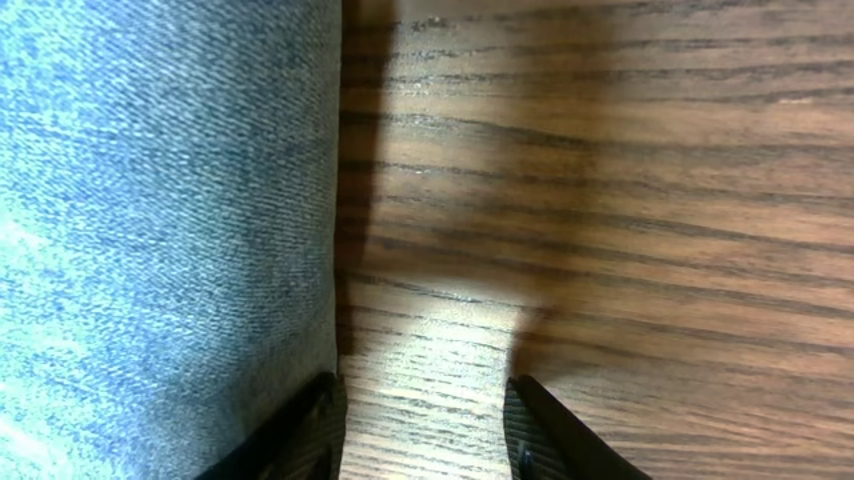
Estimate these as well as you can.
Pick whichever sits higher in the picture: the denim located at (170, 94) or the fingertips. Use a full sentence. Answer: In the picture, the denim located at (170, 94) appears higher than the fingertips.
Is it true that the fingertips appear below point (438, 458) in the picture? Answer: No.
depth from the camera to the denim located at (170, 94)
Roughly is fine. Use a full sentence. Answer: Along the camera's viewing axis, the denim located at (170, 94) is 0.06 metres out.
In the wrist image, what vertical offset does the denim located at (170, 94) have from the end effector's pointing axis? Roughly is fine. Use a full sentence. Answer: To bring the jaws onto the denim located at (170, 94) vertically in the wrist view, the gripper should travel 0.06 metres up.
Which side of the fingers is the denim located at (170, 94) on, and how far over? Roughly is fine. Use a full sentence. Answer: Relative to the jaws, the side-to-side position of the denim located at (170, 94) is 0.04 metres left.
